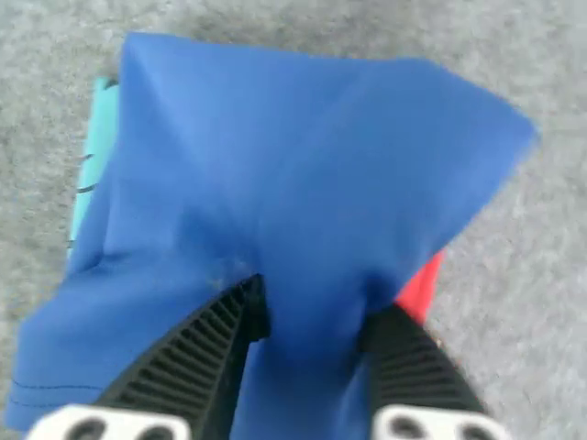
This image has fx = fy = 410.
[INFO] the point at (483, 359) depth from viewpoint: 24.2 cm
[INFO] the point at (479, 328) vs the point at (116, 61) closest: The point at (116, 61)
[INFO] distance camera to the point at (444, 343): 23.7 cm
